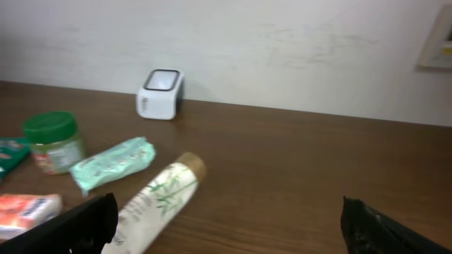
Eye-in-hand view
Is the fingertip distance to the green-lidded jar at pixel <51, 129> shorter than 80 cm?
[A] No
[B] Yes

B

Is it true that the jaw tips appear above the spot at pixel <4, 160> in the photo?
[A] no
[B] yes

A

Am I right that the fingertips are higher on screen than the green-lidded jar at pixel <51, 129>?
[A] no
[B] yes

A

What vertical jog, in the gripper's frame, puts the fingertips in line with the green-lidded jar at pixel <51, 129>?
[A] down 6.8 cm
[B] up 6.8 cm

A

